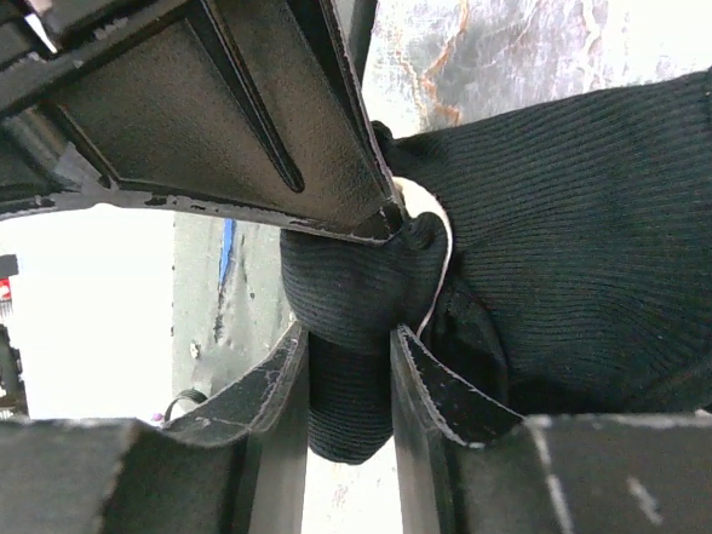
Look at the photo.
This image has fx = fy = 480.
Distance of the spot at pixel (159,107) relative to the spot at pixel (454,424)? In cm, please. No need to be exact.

around 8 cm

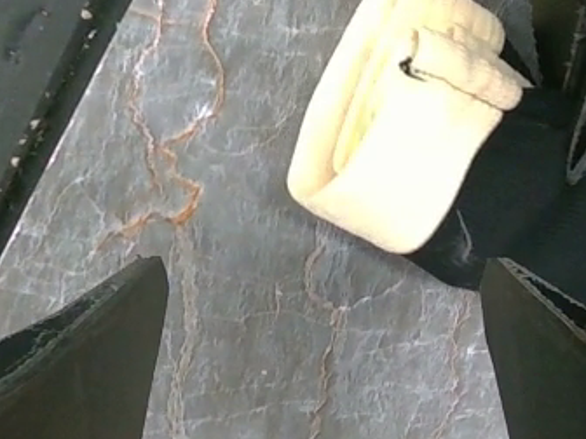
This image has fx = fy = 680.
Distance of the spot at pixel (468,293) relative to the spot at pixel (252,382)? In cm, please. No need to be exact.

around 8 cm

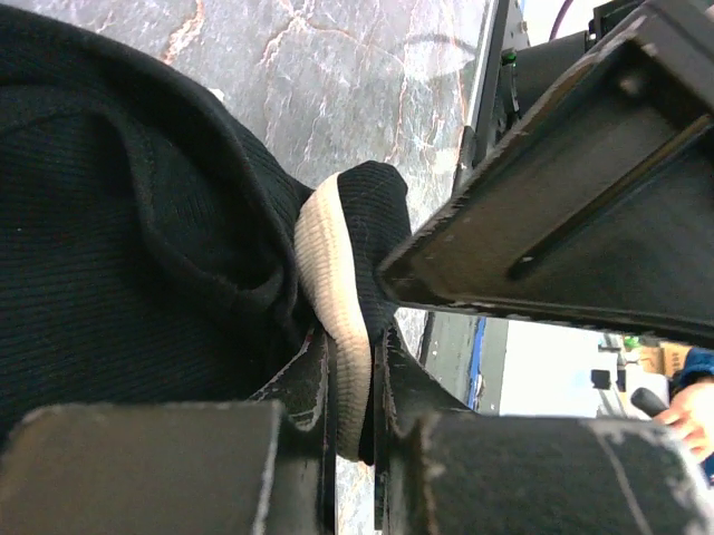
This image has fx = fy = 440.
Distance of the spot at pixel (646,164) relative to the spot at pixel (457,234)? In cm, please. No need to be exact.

around 4 cm

